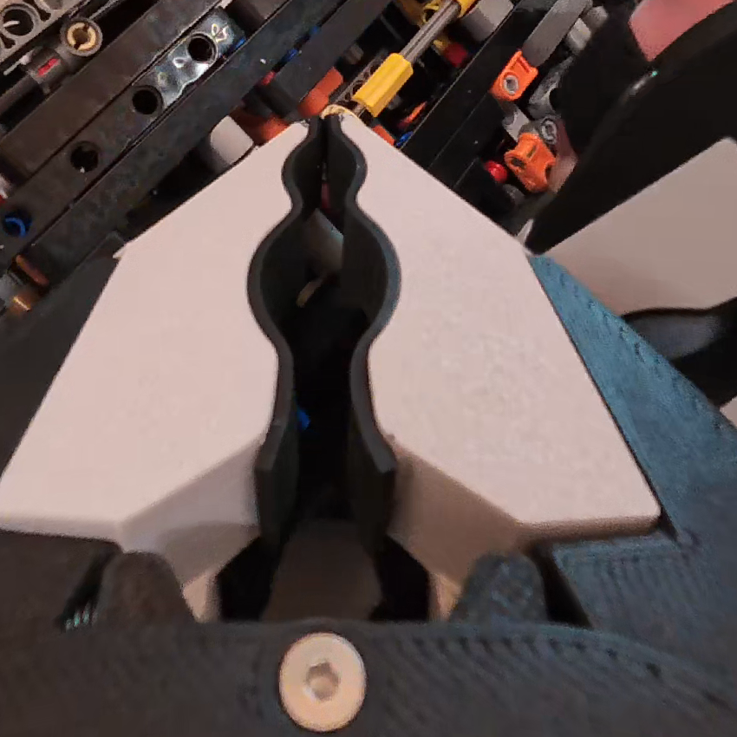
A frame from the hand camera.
camera depth of the yellow-sleeved axle at column 399, row 68: 0.143m.
camera depth of the lego model at column 216, row 13: 0.125m.
camera depth of the surface at column 621, row 17: 0.129m.
camera depth of the surface at column 592, row 430: 0.077m.
camera depth of the surface at column 54, row 114: 0.113m.
camera depth of the surface at column 597, row 366: 0.082m.
distance camera to the surface at column 198, row 278: 0.090m.
